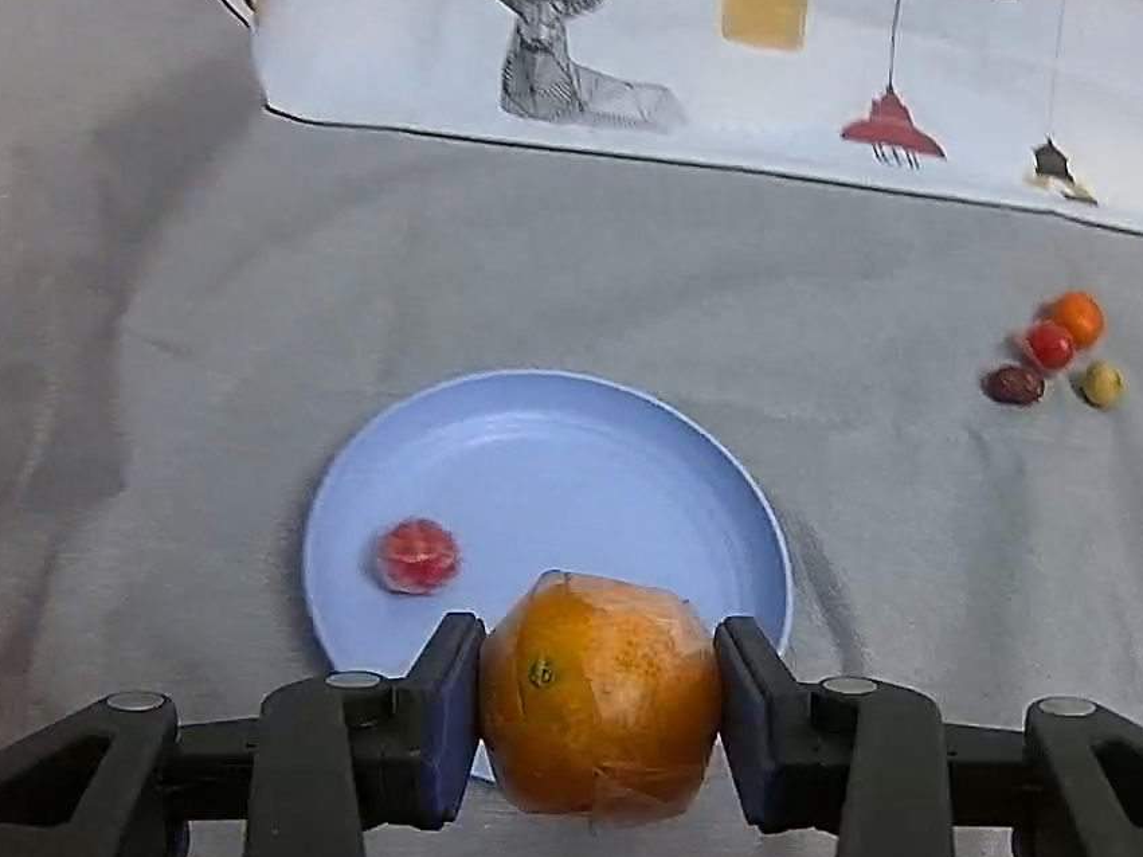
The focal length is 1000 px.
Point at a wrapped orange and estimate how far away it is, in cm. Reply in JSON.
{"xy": [595, 695], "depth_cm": 12.2}
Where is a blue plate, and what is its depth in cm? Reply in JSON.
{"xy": [556, 464], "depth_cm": 44.8}
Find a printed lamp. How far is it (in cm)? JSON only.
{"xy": [772, 10], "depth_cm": 66.5}
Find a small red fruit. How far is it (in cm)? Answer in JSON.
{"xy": [419, 558], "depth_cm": 38.3}
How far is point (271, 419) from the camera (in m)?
0.442
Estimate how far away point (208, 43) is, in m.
0.476
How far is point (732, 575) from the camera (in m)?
0.425
